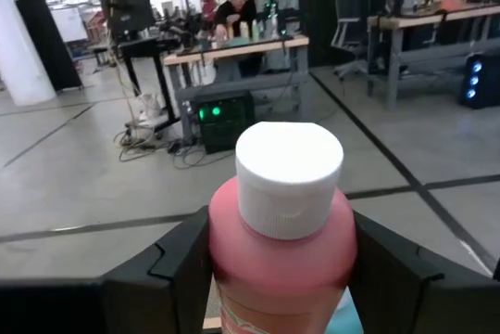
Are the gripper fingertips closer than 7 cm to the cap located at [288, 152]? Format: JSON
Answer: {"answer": true}
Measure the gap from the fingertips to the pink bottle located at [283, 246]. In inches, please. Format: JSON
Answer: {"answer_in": 1.1}
